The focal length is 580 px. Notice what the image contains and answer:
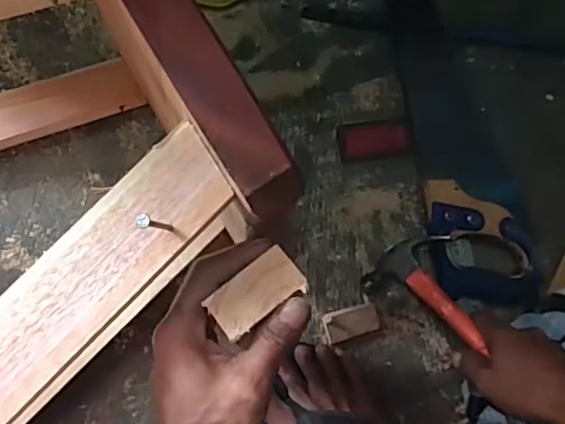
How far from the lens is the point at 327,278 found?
65.6 centimetres

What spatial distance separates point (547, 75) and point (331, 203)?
30.2 cm

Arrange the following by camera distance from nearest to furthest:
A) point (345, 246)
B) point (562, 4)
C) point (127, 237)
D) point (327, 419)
point (127, 237), point (327, 419), point (345, 246), point (562, 4)

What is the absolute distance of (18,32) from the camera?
64.2 cm

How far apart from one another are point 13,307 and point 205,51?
183mm

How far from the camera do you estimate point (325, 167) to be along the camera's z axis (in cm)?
67.3

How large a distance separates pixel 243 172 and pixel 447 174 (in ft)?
1.420

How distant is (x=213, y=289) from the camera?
14.12 inches

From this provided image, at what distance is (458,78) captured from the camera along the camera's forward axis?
703 millimetres

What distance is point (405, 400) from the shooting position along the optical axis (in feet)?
2.147

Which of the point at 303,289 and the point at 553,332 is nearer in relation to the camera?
the point at 303,289

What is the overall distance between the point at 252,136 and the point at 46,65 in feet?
1.410

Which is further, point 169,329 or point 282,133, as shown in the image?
point 282,133

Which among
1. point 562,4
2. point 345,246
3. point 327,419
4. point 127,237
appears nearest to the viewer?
point 127,237

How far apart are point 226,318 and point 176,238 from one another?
5.9cm

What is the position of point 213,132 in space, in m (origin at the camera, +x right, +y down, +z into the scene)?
(-0.040, -0.046, 0.327)

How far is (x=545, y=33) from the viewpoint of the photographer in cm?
74.4

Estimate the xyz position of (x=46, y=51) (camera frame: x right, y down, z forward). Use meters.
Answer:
(-0.281, -0.191, 0.646)

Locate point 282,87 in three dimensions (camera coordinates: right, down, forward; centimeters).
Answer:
(0.0, -14.8, 67.6)

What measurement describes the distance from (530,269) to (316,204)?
0.235 m

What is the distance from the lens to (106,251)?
326 millimetres

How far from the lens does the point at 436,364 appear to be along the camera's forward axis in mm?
664

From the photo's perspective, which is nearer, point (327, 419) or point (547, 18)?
point (327, 419)
